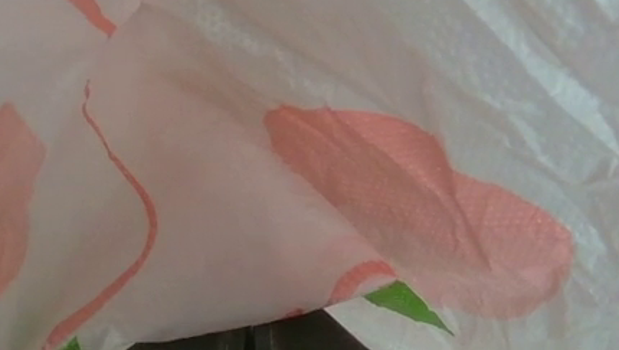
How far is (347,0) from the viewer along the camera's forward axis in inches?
9.06

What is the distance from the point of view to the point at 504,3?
23.8 cm

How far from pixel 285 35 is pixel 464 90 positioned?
7.1 cm

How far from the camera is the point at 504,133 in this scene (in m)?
0.25

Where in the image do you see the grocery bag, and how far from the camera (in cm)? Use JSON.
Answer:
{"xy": [513, 33], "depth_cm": 24.1}

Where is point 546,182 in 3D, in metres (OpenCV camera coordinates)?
(0.093, 0.003, 0.253)

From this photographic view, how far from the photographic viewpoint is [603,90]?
0.821 feet

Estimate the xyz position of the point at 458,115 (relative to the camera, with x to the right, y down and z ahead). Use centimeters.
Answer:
(5.7, -2.3, 24.4)

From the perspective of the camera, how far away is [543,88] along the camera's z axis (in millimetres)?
247

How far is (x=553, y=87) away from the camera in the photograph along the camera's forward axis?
0.812ft

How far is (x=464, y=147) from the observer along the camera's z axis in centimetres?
24.7

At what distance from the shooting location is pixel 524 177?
25.1 cm

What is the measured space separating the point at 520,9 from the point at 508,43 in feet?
0.04
